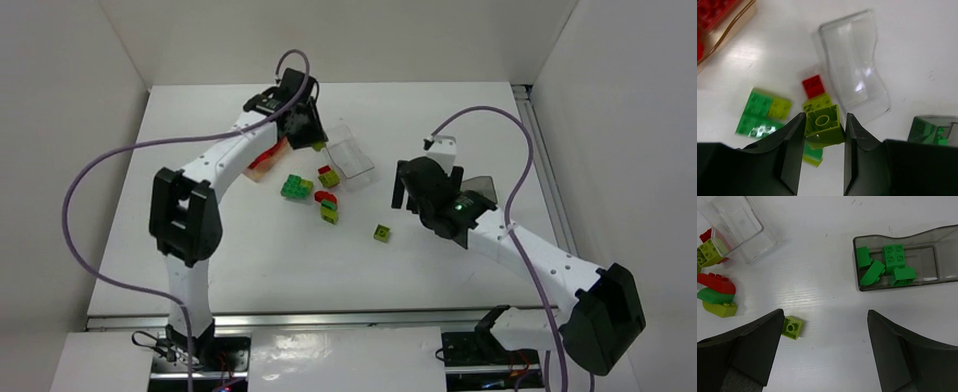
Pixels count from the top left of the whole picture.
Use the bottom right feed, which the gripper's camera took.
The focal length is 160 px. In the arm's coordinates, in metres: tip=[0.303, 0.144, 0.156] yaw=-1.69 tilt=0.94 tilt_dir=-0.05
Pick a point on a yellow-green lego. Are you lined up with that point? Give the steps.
Yellow-green lego: pixel (792, 327)
Where the gripper would land if lowered straight down: (835, 308)
Error right in the image ~ -0.077 m
Error up in the image ~ -0.034 m
Image right, in the arm's axes = (cos(yaw), sin(yaw)) = (cos(-1.69), sin(-1.69)) = (-0.119, -0.993)
Image up, in the arm's axes = (-sin(yaw), cos(yaw)) = (0.993, -0.119)
Move = error right * image right + error up * image up = -0.077 * (-0.119, -0.993) + (-0.034) * (0.993, -0.119) = (-0.025, 0.081) m
New position = tip + move = (0.303, 0.144) + (-0.025, 0.081) = (0.278, 0.225) m
Distance to move = sqrt((-0.025)**2 + 0.081**2) = 0.085 m
Lined up (within 0.02 m)? 0.085 >= 0.02, so no
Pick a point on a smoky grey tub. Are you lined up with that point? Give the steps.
Smoky grey tub: pixel (941, 235)
Where the gripper would land if lowered straight down: (835, 308)
Error right in the image ~ 0.176 m
Error up in the image ~ 0.122 m
Image right, in the arm's axes = (cos(yaw), sin(yaw)) = (cos(-1.69), sin(-1.69)) = (-0.119, -0.993)
Image up, in the arm's axes = (-sin(yaw), cos(yaw)) = (0.993, -0.119)
Move = error right * image right + error up * image up = 0.176 * (-0.119, -0.993) + 0.122 * (0.993, -0.119) = (0.100, -0.189) m
New position = tip + move = (0.303, 0.144) + (0.100, -0.189) = (0.403, -0.045) m
Distance to move = sqrt(0.100**2 + (-0.189)**2) = 0.214 m
Lined up (within 0.02 m)? 0.214 >= 0.02, so no
